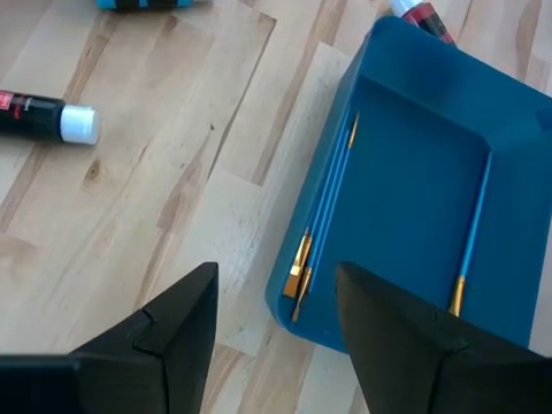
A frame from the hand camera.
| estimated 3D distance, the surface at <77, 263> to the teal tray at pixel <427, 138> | 326 mm |
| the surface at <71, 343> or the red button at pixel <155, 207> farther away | No red button in view |
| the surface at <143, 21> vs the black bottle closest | The black bottle |
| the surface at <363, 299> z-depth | 88 mm |
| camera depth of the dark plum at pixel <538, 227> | Not in the image |
